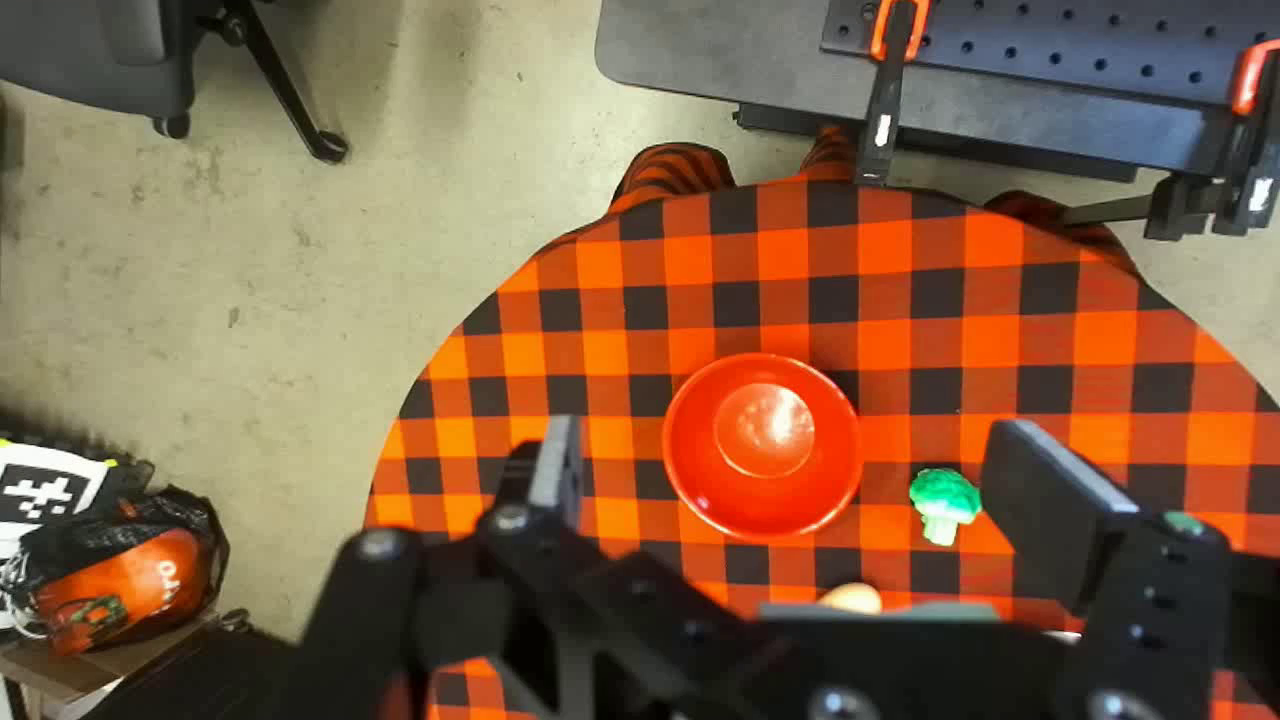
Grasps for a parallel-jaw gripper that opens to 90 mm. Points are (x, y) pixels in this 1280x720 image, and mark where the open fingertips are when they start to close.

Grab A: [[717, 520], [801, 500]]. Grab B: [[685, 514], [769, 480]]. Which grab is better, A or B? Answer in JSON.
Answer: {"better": "B", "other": "slips"}

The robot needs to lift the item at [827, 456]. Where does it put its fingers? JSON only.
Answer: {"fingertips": [[758, 468], [758, 552]]}

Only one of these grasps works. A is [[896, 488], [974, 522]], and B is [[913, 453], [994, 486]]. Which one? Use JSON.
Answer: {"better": "A", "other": "slips"}

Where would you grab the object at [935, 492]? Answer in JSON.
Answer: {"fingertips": [[900, 505], [976, 504]]}

